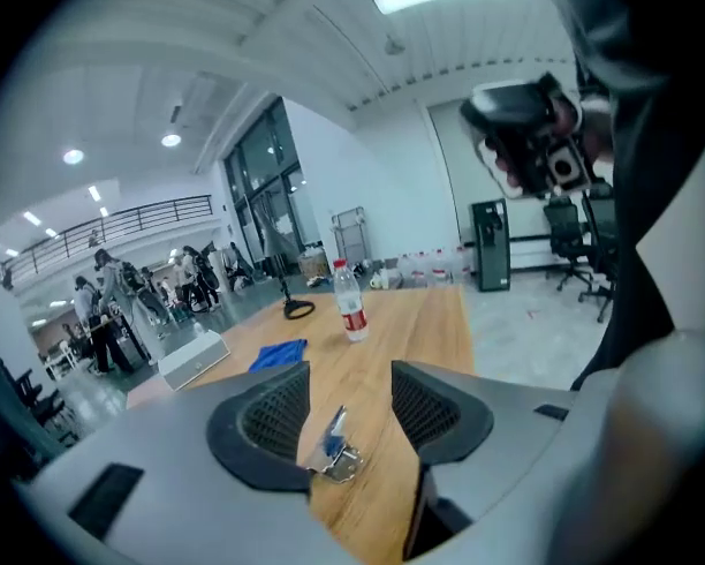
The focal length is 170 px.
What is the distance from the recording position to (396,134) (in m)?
2.033

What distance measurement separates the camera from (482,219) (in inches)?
67.13

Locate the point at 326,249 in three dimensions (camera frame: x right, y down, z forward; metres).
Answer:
(-0.488, -0.621, 3.219)

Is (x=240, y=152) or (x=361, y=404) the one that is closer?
(x=361, y=404)

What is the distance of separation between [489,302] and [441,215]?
1.344 metres

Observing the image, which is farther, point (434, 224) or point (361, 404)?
point (434, 224)

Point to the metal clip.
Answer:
(334, 447)

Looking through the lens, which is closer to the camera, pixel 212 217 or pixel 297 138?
pixel 297 138

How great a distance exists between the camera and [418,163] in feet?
6.858

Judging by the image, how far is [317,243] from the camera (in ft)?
12.217

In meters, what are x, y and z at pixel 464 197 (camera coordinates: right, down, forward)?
(1.615, -1.213, 2.098)

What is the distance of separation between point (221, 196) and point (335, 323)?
5832 millimetres

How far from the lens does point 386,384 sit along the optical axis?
0.313 m

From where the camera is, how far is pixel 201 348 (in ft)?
1.542

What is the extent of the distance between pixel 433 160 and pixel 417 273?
1.681m

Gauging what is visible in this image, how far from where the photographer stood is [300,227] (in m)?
3.801

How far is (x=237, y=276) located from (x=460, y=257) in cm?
543.8

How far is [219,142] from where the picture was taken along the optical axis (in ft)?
10.476
